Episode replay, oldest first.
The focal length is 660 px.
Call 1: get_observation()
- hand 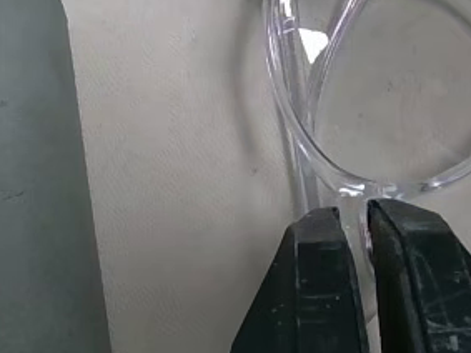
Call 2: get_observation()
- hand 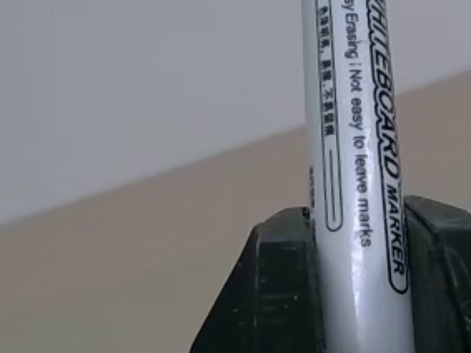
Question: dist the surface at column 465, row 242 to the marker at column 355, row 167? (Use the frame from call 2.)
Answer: 2.0cm

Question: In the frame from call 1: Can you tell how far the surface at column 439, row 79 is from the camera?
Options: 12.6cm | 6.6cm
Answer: 12.6cm

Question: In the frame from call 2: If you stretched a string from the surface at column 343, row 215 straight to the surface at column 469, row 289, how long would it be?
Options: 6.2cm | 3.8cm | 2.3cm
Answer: 2.3cm

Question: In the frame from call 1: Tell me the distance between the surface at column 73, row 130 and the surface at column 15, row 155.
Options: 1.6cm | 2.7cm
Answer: 1.6cm

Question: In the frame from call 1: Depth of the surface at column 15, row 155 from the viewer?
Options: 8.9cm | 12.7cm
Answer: 12.7cm

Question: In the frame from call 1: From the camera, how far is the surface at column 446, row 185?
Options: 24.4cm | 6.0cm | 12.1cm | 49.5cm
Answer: 12.1cm

